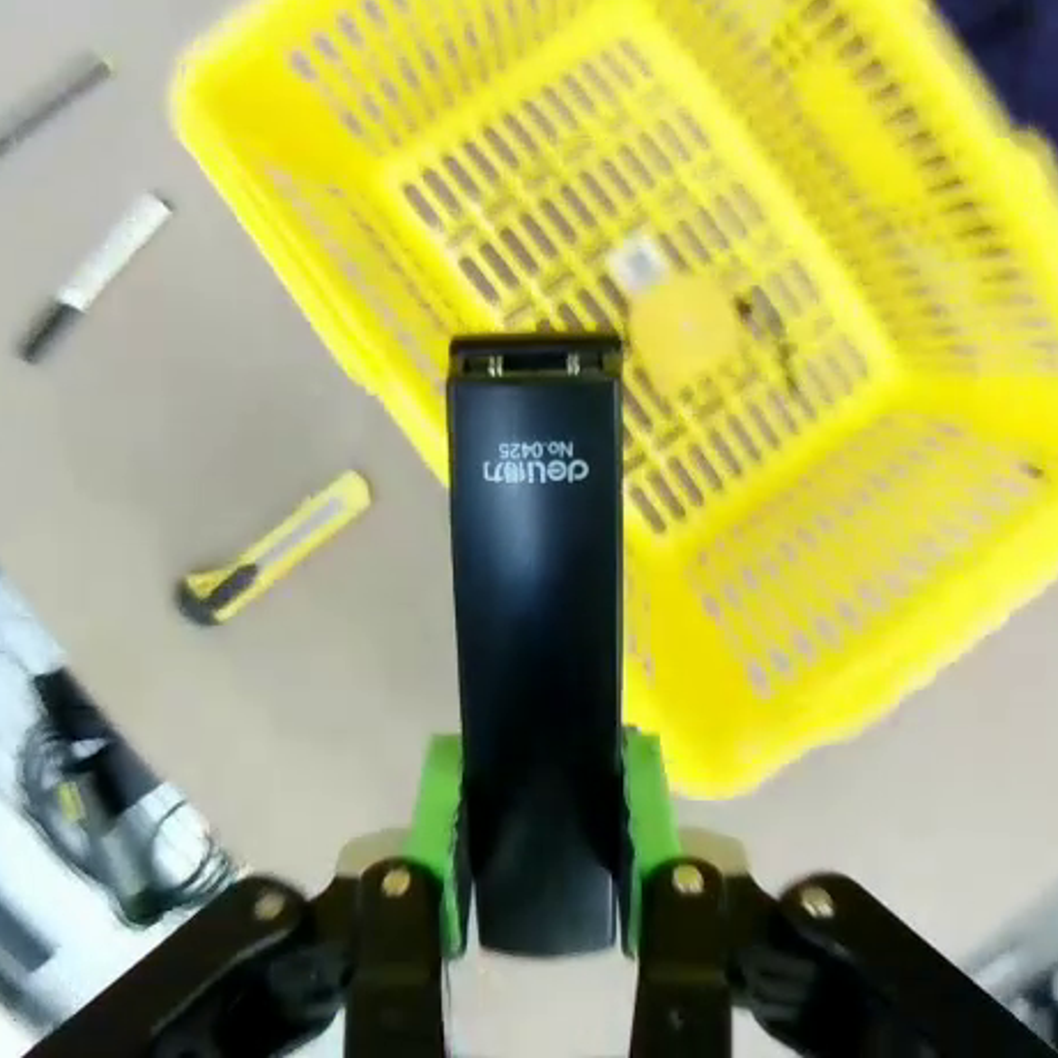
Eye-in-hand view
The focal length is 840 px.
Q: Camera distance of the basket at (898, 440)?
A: 16.4 in
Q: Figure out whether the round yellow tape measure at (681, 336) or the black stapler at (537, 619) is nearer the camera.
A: The black stapler
